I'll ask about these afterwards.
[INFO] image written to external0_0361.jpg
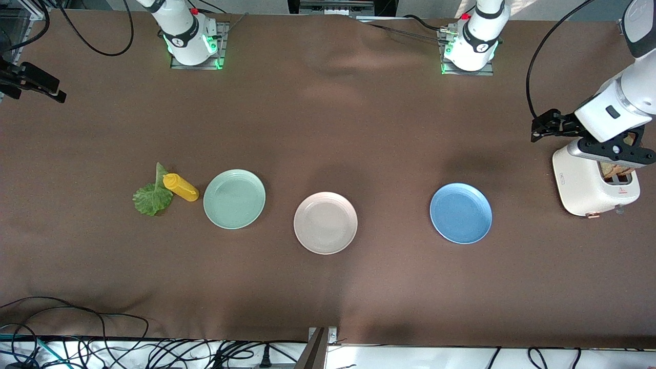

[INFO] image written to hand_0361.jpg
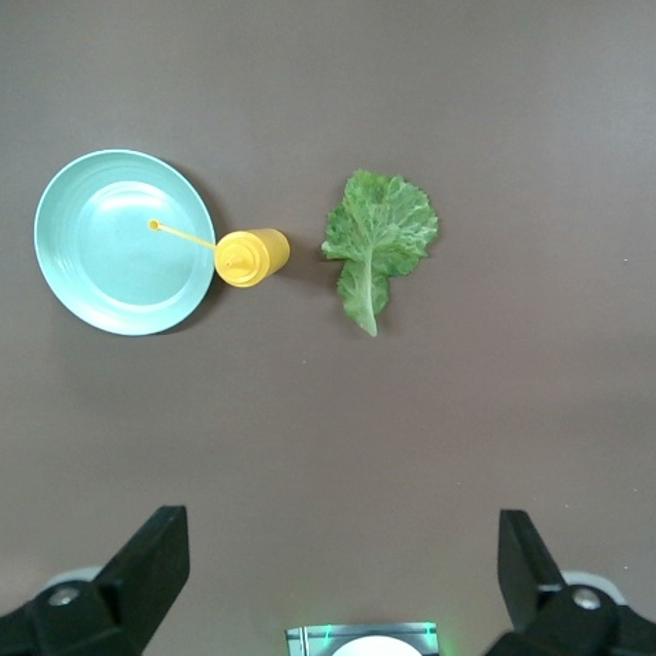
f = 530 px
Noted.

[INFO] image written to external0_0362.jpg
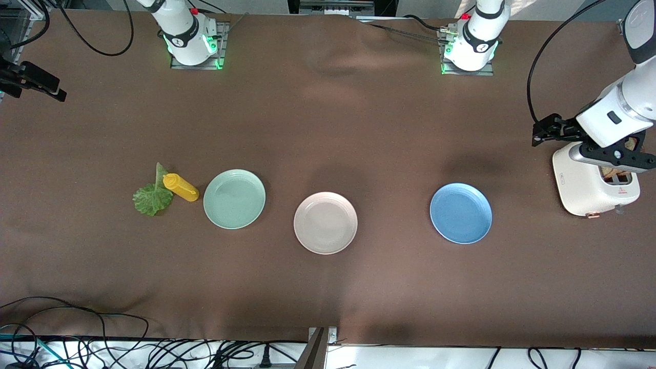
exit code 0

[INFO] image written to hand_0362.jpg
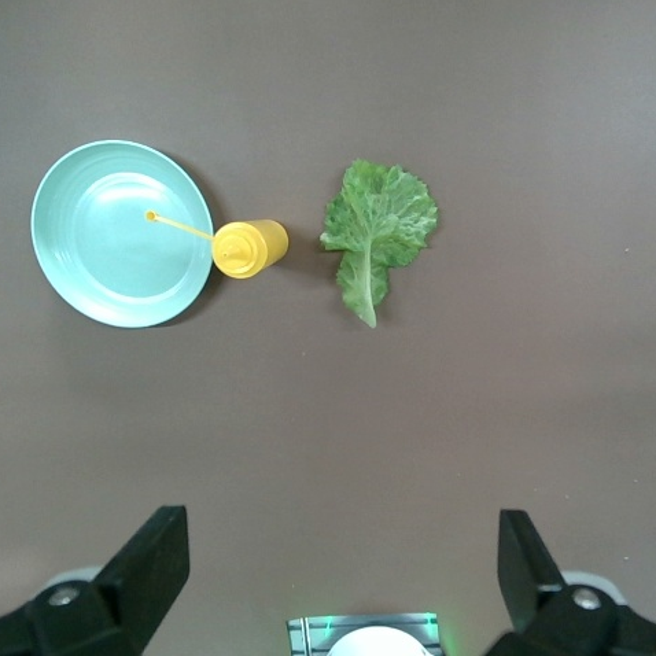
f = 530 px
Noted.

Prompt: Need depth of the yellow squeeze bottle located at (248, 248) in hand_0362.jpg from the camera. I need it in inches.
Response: That's 17.5 inches.

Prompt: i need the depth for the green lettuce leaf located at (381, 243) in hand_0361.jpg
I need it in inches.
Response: Depth: 22.5 inches.

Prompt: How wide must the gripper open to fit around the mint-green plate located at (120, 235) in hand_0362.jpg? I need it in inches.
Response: About 6.6 inches, judging by the image.

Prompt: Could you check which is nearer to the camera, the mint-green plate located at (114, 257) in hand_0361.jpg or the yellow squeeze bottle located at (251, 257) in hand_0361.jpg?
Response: Pretty sure it's the yellow squeeze bottle.

